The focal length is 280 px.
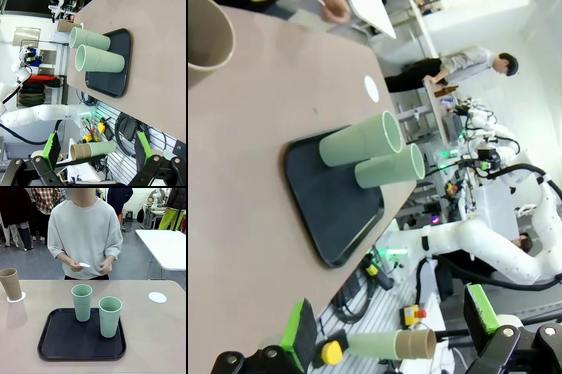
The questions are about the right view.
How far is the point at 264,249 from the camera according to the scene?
1.327 ft

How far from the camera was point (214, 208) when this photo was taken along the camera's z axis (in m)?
0.340

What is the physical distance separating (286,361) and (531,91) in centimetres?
501.3

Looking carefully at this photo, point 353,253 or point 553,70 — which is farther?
point 553,70

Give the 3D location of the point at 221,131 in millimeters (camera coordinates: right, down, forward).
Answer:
(-226, -83, 371)

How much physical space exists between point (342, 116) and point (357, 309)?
0.581 meters

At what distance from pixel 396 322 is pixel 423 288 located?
0.787 ft

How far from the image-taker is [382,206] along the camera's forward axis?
79.2 centimetres

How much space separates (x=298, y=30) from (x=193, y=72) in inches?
20.55

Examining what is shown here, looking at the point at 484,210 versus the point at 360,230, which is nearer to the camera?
the point at 360,230

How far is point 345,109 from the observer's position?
747 millimetres

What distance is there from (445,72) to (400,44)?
1.589m

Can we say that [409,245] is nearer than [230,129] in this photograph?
No

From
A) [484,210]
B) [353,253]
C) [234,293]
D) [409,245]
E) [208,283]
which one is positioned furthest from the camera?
[484,210]

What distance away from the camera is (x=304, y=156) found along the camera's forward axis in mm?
543

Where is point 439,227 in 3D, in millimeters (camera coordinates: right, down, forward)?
(239, 152, 1033)

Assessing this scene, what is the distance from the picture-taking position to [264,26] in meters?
0.496

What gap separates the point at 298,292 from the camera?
0.442 meters

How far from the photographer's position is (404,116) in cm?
228.9

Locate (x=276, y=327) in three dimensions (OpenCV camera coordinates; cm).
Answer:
(-15.0, 21.2, 37.8)

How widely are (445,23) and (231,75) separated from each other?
12.015 feet

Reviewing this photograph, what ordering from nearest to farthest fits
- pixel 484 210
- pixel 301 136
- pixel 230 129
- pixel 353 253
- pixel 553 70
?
1. pixel 230 129
2. pixel 301 136
3. pixel 353 253
4. pixel 484 210
5. pixel 553 70

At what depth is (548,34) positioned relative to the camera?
3030mm
